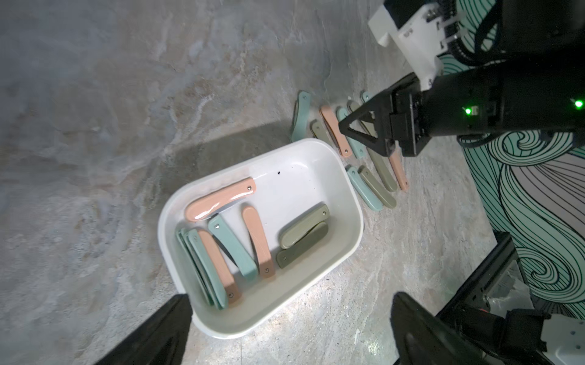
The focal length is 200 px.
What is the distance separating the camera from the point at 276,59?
14.23 inches

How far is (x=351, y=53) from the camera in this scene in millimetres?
436

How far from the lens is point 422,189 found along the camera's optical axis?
0.460 m

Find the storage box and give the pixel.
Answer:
(286,150)

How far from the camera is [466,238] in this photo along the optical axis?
0.499 metres

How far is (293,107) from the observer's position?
1.181 ft

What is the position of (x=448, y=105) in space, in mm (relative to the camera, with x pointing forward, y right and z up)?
(204, 160, 76)

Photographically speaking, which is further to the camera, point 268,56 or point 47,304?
point 268,56

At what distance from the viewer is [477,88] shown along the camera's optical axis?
18.7 centimetres

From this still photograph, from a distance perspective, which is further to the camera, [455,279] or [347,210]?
[455,279]

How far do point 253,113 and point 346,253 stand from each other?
9.54 inches

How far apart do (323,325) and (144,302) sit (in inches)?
9.84

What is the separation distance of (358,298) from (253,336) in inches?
7.21

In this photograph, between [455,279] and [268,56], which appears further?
[455,279]

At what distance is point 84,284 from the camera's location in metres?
0.221

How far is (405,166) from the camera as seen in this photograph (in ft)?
1.474

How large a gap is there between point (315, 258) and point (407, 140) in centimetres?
18.5

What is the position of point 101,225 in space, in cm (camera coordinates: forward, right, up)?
(23.4, -21.5, -4.2)
